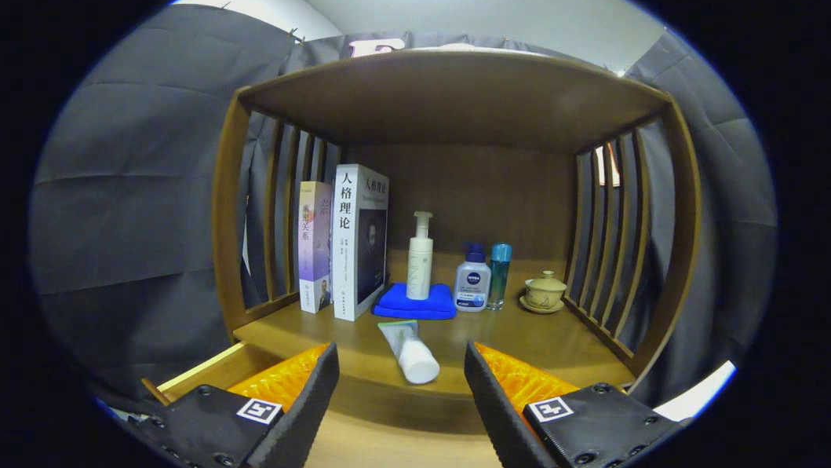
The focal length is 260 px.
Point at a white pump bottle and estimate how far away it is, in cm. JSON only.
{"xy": [421, 244], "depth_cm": 45.4}
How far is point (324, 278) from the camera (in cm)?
41.9
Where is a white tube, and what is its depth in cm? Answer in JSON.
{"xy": [415, 358], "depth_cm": 22.9}
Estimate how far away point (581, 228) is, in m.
0.45
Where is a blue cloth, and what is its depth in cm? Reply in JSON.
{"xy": [432, 308], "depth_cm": 40.7}
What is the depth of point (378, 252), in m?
0.48
